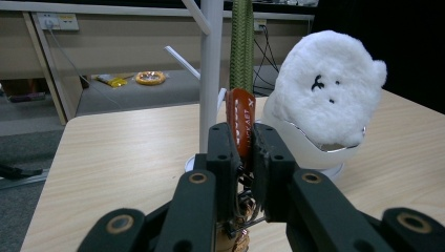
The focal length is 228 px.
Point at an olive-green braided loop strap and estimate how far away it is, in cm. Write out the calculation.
Location: (241, 44)
Opposite edges: (231, 47), (253, 47)
Apparent size = 253 - 231 = 22 px
Actual size ~ 1.3 cm
Distance from the camera = focal length * actual size / apparent size = 228 * 1.3 / 22 = 13.5 cm
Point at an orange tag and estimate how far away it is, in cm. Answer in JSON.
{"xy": [241, 121], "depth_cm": 11.4}
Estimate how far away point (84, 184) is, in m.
0.279
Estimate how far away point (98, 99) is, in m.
1.736
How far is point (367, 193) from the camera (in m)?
0.303
